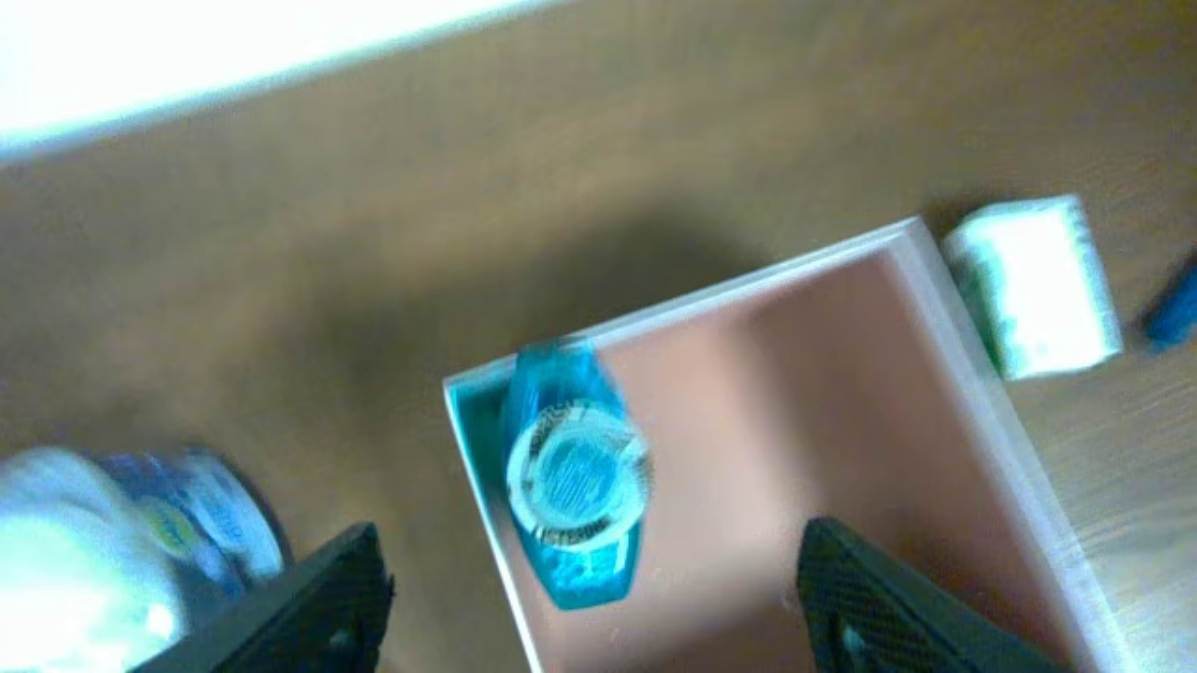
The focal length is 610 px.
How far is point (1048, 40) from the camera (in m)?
0.380
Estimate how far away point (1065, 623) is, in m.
0.227
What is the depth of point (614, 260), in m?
0.327
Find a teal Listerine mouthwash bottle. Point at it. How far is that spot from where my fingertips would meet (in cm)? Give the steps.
Where the fingertips would meet: at (594, 552), depth ≈ 9.5 cm
Teal Listerine mouthwash bottle: at (580, 468), depth ≈ 13.0 cm
Forward = object depth - fingertip depth = 13.0 - 9.5 = 3.5 cm
Right of the fingertips ≈ -0.3 cm
Down from the fingertips ≈ -0.6 cm
Total distance = √(forward² + right² + down²) = √(3.5² + (-0.3)² + (-0.6)²) = 3.6 cm
